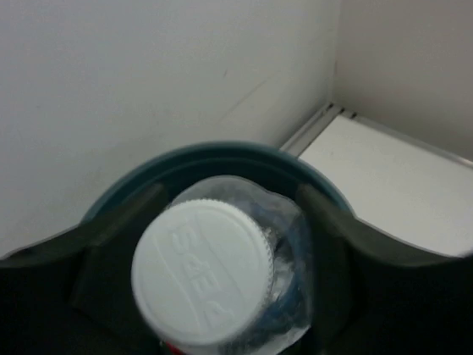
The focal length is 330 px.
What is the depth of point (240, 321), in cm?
9.5
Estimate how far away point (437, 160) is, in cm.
61.7
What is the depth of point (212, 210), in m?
0.11
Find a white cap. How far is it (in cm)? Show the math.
Location: (201, 268)
Opposite edges: (132, 272), (272, 272)
Size in pixels = 272 - 132 = 140 px
Real size ≈ 4.2 cm
Distance from the camera = focal length · real size / size in pixels = 330 · 4.2 / 140 = 9.9 cm
